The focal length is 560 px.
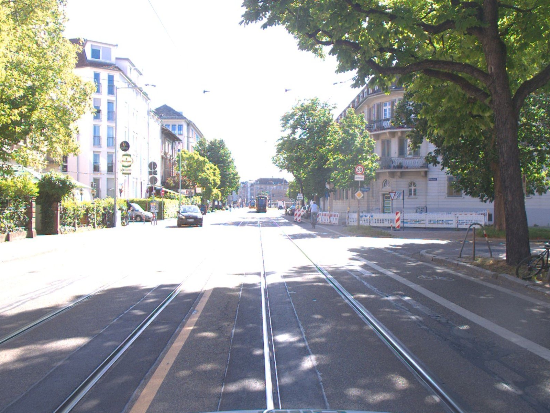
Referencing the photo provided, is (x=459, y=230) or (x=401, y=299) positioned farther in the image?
(x=459, y=230)

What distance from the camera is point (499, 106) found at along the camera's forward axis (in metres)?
13.5

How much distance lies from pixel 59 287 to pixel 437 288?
23.7 ft

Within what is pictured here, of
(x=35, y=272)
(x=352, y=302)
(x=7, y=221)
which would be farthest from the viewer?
(x=7, y=221)

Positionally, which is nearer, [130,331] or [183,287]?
[130,331]

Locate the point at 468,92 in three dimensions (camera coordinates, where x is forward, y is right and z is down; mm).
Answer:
(14411, 5023, -2824)

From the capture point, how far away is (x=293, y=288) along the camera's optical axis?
10.4m

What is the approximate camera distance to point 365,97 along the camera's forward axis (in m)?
59.3

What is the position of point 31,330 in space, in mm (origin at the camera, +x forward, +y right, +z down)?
(6731, -2959, 1435)

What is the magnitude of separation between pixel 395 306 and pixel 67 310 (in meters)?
4.94

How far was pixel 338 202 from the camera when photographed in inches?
2916

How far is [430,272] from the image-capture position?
13.5 meters

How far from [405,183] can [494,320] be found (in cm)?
4170

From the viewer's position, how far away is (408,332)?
6850 millimetres

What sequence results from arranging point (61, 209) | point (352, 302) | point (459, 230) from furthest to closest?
point (459, 230) → point (61, 209) → point (352, 302)

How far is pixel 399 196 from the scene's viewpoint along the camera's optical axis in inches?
1827

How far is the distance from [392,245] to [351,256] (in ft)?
22.0

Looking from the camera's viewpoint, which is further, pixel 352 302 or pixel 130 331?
pixel 352 302

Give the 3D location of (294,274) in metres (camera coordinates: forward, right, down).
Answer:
(12.44, 0.43, 1.45)

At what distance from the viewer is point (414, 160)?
1893 inches

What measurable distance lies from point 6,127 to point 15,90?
2.72 meters

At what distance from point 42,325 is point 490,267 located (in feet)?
35.1

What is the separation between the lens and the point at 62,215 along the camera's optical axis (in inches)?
1065
